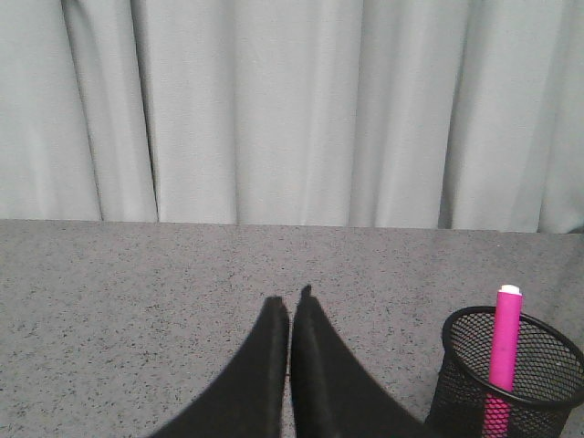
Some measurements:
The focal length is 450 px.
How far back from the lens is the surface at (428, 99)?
Roughly 22.8 inches.

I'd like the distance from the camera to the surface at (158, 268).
20.1 inches, roughly.

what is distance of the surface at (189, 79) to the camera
20.9 inches, roughly.

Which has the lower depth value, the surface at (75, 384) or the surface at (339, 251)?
The surface at (75, 384), by the look of it.

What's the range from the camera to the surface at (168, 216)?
Around 23.9 inches.

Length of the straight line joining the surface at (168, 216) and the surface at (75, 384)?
Best guess: 10.9 inches.

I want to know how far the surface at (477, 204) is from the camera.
Maybe 25.6 inches.

